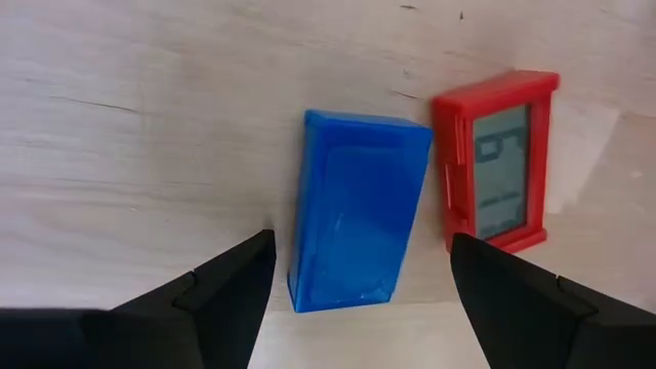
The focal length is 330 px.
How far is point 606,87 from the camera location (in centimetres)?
12.6

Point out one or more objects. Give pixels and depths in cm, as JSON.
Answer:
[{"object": "blue block", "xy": [353, 209], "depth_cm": 9.5}]

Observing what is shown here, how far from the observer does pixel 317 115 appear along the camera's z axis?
0.091m

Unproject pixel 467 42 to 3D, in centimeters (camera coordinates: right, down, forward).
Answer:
(4.3, -4.5, 10.3)

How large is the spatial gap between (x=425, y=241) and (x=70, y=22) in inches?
4.98

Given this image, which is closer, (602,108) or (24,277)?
(24,277)

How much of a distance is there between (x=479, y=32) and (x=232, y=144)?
0.083 meters

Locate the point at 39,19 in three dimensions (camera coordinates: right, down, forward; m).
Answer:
(-0.064, -0.037, 0.072)

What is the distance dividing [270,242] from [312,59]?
0.176 ft

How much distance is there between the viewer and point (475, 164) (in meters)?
0.105

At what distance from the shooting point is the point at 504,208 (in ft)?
0.380

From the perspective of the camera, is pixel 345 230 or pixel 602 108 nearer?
pixel 345 230

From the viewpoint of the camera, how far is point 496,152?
106 mm

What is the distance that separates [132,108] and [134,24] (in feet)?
0.065

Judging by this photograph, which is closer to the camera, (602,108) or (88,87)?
(88,87)

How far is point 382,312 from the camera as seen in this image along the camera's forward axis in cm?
14.1

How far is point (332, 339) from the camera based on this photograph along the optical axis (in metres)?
0.139

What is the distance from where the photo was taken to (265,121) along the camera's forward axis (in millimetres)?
95
